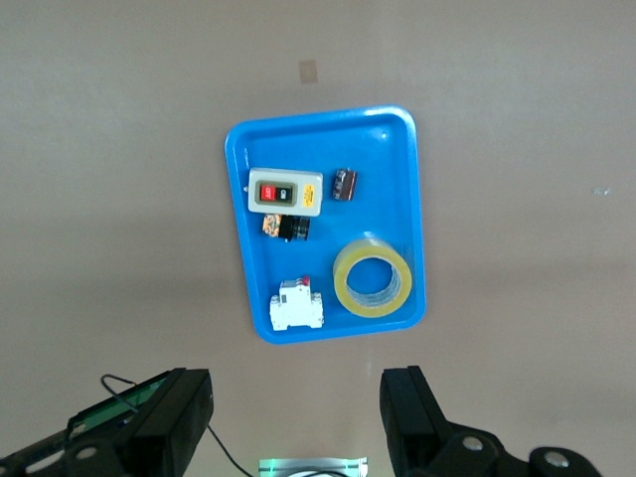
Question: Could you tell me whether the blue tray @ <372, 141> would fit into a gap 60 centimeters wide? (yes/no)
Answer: Yes

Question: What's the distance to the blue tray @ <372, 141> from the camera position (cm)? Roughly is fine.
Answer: ~56 centimeters

